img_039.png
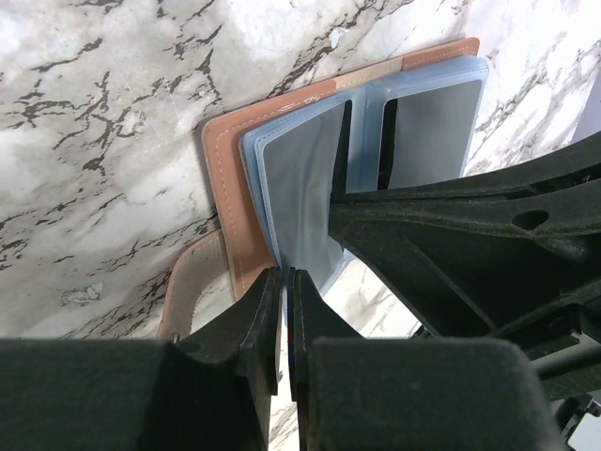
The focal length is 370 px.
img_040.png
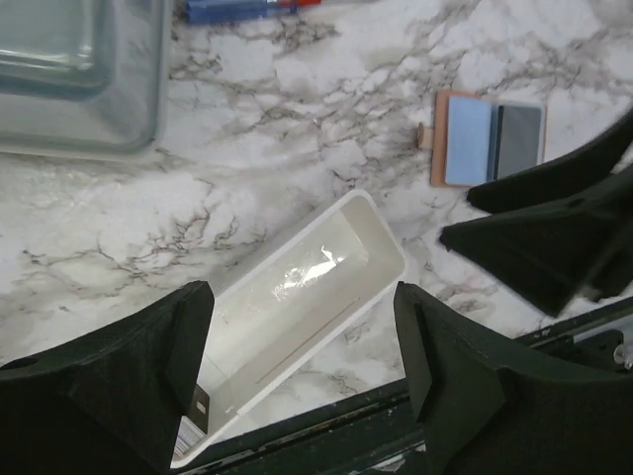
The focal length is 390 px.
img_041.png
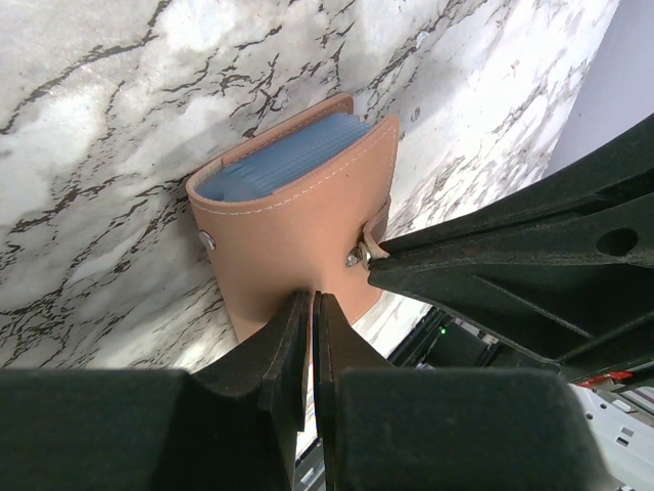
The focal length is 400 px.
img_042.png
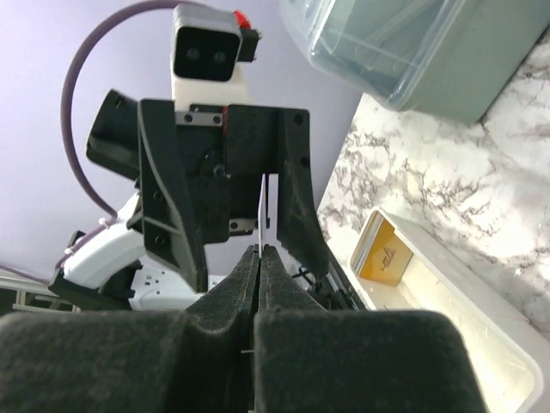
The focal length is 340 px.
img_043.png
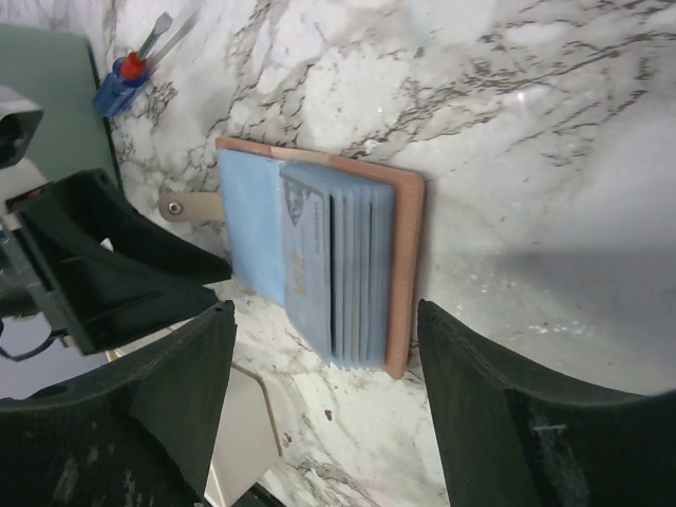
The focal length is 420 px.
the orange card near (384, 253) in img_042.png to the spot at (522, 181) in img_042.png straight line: 17 cm
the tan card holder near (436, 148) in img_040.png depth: 42 cm
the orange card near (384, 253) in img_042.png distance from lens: 43 cm
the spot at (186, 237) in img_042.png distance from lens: 18 cm
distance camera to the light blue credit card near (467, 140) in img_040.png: 43 cm
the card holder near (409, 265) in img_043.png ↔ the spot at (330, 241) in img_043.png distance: 4 cm
